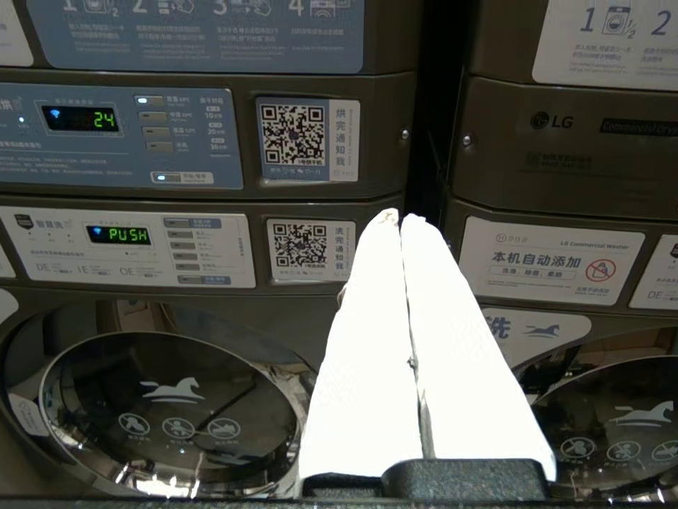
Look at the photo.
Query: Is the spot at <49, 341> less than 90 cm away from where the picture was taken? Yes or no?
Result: yes
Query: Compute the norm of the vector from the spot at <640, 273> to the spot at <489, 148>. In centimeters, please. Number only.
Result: 23.8
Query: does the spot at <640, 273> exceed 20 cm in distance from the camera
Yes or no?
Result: yes
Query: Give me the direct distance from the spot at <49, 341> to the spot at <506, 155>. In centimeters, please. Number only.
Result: 65.6
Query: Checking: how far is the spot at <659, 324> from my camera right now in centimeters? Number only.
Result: 55.2
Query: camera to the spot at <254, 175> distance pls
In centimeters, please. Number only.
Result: 48.3
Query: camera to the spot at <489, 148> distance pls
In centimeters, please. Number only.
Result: 45.6
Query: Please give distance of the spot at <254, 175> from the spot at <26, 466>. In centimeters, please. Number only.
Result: 82.8
